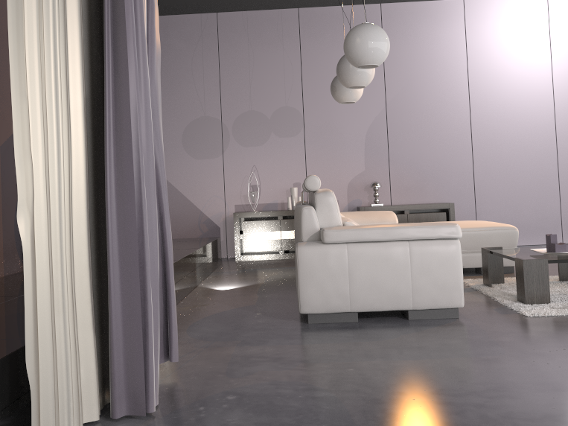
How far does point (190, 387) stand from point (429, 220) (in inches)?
209

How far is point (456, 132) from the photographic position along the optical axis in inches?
311

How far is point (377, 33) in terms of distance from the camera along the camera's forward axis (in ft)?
13.8

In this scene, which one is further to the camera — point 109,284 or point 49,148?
point 109,284

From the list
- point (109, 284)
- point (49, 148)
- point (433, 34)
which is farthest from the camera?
point (433, 34)

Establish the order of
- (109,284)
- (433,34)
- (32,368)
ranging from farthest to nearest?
(433,34), (109,284), (32,368)

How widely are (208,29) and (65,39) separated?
6022 mm

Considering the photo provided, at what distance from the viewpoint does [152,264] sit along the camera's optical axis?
2.42 meters

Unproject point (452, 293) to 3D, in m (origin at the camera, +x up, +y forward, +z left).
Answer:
(-0.45, 3.74, -0.94)

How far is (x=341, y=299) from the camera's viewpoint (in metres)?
3.75

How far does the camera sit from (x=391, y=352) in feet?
10.0

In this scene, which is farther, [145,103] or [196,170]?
[196,170]

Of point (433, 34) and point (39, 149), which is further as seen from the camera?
point (433, 34)

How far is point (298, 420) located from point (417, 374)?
686 millimetres

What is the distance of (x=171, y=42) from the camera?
794cm

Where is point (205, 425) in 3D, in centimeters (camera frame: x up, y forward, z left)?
(-69, 220, 26)

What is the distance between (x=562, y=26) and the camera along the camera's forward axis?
309 inches

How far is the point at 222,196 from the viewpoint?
7986 mm

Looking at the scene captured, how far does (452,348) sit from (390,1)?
5.71 meters

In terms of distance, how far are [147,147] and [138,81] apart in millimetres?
247

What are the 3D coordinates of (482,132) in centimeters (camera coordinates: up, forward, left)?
(97, 790, -237)

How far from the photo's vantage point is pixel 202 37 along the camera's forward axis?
7.94 m

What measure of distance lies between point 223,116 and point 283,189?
1146 mm
